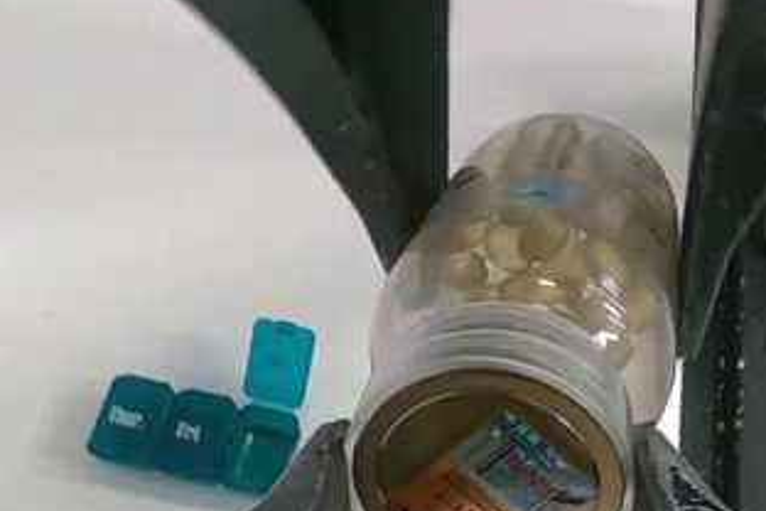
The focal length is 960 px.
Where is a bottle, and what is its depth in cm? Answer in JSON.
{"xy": [521, 327], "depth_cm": 13.8}
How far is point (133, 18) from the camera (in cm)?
52.8
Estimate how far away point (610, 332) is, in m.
0.150
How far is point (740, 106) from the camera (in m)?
0.142
